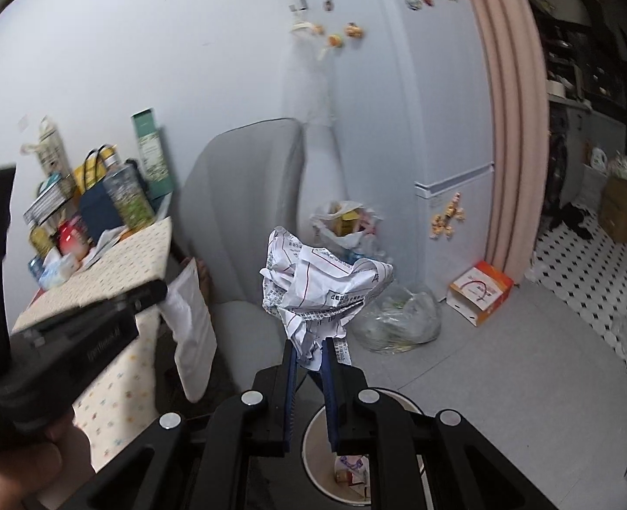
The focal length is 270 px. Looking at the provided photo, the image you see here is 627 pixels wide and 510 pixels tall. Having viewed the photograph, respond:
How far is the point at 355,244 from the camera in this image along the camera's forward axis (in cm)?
101.9

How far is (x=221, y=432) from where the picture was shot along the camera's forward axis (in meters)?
0.056

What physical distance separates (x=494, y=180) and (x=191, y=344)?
3.923ft

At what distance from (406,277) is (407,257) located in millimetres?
105

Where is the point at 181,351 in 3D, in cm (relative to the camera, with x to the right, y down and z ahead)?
(-10.6, 7.6, 18.6)

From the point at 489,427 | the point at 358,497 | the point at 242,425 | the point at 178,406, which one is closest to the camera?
the point at 242,425

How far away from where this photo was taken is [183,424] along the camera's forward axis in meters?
0.059

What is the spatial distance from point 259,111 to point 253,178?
633 millimetres

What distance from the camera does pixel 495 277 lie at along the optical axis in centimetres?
101.2

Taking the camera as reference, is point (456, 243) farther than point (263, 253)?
Yes

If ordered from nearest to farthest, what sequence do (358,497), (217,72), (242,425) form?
(242,425)
(358,497)
(217,72)

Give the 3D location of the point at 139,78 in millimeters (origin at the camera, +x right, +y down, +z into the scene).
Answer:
(-669, -718, 719)

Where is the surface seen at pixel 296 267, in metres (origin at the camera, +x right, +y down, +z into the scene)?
(-0.009, 0.006, 0.145)

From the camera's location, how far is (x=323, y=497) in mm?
571

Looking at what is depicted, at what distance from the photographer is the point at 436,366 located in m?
0.870

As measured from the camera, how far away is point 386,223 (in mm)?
1078

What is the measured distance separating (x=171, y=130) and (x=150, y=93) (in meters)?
0.193

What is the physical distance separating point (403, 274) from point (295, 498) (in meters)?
0.958

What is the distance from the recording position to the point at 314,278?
138mm

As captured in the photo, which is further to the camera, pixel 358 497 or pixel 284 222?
pixel 358 497

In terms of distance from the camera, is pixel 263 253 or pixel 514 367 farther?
pixel 514 367

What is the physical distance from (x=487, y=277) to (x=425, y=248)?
0.419m

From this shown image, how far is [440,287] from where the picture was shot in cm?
105.0
